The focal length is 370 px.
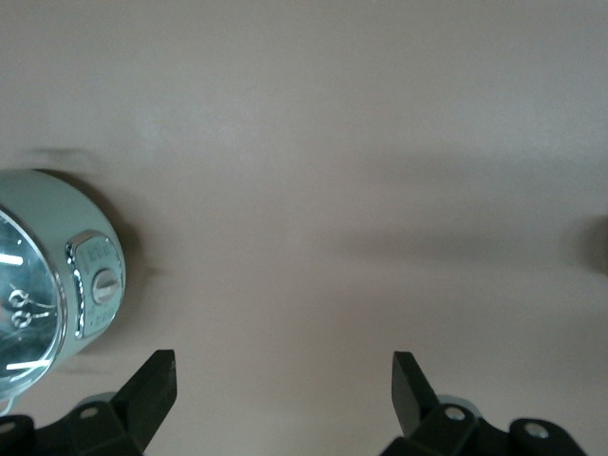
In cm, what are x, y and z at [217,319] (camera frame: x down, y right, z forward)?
(12.2, -12.5, 51.2)

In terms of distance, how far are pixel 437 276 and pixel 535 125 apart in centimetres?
21.8

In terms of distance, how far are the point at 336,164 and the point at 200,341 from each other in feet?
1.018

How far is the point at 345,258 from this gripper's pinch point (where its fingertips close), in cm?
32.7

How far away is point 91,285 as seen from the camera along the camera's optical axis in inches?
15.67

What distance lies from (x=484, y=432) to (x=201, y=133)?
1.431 feet

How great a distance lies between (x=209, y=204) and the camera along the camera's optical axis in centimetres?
47.6

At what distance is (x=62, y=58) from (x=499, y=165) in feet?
1.803

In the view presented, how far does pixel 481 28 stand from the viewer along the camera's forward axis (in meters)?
0.417

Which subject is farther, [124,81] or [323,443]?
[323,443]

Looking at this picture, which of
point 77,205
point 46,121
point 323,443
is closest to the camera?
point 77,205

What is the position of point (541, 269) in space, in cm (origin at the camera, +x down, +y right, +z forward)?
(4.9, 30.5, 47.7)

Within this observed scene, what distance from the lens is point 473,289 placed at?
1.596ft

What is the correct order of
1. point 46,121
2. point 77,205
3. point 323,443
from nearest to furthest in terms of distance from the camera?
point 77,205 < point 46,121 < point 323,443

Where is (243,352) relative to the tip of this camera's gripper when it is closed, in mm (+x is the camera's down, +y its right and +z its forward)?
(109, -80, 358)

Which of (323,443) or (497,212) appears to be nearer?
(497,212)

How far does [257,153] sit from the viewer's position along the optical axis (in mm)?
459

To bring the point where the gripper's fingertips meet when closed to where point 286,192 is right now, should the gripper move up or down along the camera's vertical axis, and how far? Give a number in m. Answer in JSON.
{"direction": "up", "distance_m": 0.113}

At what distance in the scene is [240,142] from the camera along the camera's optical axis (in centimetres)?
45.7

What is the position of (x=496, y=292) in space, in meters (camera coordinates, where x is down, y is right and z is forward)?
(0.080, 0.251, 0.486)

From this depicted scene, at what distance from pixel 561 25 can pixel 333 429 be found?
59.8cm

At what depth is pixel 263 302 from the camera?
503 millimetres

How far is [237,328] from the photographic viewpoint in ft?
1.687

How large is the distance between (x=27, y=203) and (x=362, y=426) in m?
0.513

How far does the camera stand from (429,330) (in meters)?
0.502

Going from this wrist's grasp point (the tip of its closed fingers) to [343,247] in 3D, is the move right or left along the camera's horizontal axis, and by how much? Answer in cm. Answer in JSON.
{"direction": "right", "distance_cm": 5.8}

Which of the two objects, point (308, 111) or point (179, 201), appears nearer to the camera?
point (308, 111)
